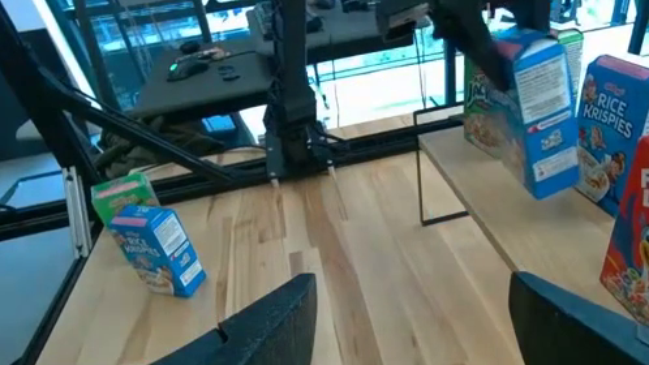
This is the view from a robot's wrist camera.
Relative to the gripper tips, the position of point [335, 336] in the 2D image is lower.
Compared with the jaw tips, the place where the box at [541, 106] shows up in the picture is higher.
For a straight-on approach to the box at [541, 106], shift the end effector 10.8 cm right and 2.3 cm up.
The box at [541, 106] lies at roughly 31.0 cm from the camera.
